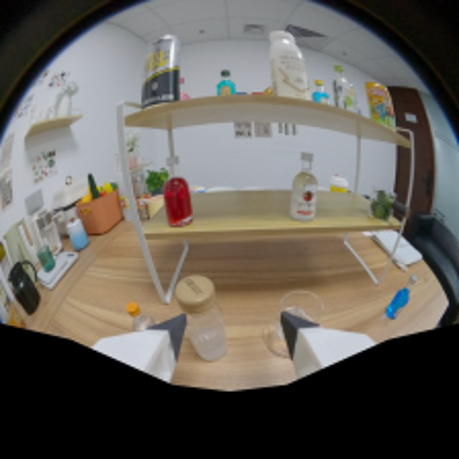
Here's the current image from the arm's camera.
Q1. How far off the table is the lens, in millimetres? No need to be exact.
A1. 271 millimeters

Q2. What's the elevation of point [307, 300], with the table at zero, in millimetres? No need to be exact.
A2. 67 millimeters

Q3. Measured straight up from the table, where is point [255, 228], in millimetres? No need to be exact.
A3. 161 millimeters

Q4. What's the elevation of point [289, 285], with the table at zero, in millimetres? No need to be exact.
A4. 0 millimeters

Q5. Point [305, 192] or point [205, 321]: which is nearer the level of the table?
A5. point [205, 321]

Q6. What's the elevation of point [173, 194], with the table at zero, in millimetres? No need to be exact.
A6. 209 millimeters

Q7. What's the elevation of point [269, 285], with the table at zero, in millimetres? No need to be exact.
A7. 0 millimeters

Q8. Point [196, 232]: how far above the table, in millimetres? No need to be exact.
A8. 159 millimeters

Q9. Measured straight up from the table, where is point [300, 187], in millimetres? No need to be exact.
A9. 212 millimeters

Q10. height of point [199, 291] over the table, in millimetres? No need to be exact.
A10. 148 millimeters

